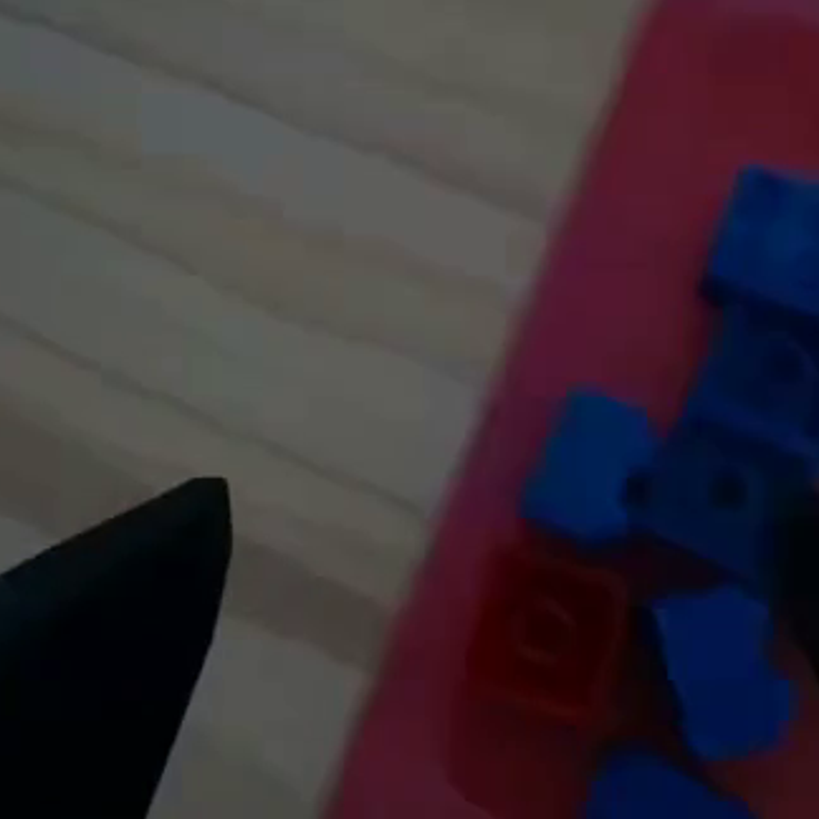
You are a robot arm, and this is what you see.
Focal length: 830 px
If the small blue studded brick seen at column 787, row 365 and the small blue block seen at column 602, row 441 swapped places, which way would the small blue block seen at column 602, row 441 have to move across the image, right or left?
right
Suppose I flip the picture like a mirror. Where does the small blue studded brick seen at column 787, row 365 land relative to the small blue block seen at column 602, row 441: left or right?
left
